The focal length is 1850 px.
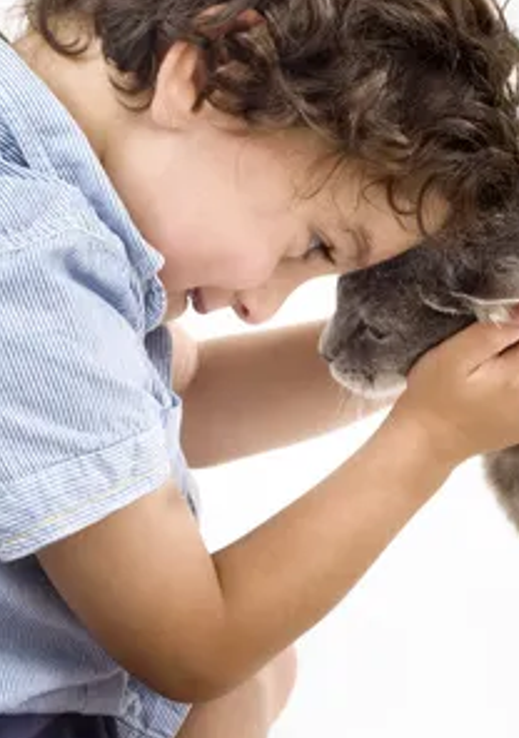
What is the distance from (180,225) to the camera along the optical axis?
140cm

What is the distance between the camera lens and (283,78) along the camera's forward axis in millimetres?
1337

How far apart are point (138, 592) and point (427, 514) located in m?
0.98

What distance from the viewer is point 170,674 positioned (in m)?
1.34

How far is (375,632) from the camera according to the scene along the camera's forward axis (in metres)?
2.06

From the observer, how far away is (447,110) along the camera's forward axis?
4.59 feet

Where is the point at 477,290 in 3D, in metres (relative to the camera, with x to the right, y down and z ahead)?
(0.18, -0.06, 1.50)

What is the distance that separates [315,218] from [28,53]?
25cm

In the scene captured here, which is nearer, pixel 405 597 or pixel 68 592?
pixel 68 592

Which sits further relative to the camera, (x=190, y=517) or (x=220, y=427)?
(x=220, y=427)

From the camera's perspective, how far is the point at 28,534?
124 cm

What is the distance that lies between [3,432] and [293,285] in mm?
357

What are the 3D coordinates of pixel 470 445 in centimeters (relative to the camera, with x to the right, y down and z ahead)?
(17, 6, 146)

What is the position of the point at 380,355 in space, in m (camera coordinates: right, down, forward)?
(0.11, -0.01, 1.62)

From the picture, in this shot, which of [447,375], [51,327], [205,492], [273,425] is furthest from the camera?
[205,492]

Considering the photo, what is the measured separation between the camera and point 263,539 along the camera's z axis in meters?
1.39

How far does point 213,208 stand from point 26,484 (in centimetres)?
28

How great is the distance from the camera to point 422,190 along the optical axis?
1.44 m

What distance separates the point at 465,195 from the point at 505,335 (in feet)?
0.38

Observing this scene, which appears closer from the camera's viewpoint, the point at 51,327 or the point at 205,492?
the point at 51,327

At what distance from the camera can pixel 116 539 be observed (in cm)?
128

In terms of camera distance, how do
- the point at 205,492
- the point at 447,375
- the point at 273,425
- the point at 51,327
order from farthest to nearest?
the point at 205,492 → the point at 273,425 → the point at 447,375 → the point at 51,327

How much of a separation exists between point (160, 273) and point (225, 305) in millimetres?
113
